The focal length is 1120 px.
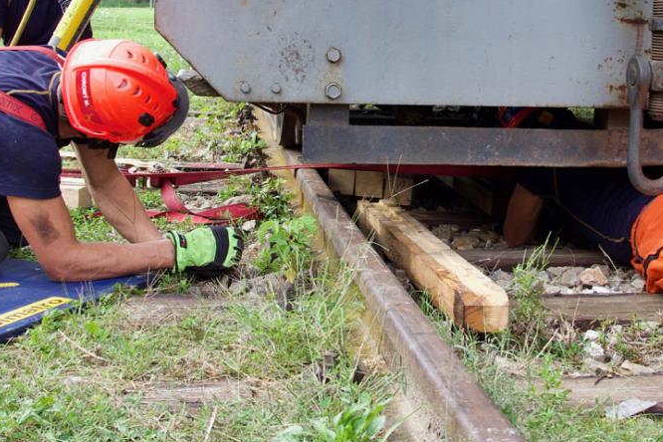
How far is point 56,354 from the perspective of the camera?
292 centimetres

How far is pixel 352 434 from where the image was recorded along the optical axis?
2258mm

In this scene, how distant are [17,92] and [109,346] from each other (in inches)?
39.9

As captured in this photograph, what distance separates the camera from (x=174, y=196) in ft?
15.7

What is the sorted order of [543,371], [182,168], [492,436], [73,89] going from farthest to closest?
[182,168] > [73,89] > [543,371] > [492,436]

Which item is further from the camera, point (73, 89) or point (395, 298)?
point (73, 89)

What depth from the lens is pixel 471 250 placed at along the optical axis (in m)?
4.01

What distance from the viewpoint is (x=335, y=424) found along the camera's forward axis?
229cm

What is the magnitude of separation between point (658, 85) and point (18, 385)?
1886 millimetres

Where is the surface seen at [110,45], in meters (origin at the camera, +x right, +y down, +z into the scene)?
(-0.66, -0.53, 3.42)

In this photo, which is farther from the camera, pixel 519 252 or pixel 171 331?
pixel 519 252

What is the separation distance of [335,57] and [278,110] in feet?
3.41

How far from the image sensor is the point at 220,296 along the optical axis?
11.5ft

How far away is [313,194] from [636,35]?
1369 mm

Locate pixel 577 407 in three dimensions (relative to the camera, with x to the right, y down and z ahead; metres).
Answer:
(0.53, 0.40, 2.45)

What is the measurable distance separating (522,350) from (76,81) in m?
1.50

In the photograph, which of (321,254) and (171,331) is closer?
(171,331)

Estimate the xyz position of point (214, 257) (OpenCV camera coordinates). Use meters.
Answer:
(-0.37, 0.11, 3.61)

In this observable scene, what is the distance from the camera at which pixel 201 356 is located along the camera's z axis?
2865 millimetres

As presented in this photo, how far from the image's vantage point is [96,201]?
3856mm

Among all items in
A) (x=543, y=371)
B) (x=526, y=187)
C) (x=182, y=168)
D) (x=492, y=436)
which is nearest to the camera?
(x=492, y=436)

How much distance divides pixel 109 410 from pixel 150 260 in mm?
1126

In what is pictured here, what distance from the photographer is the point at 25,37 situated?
552 cm
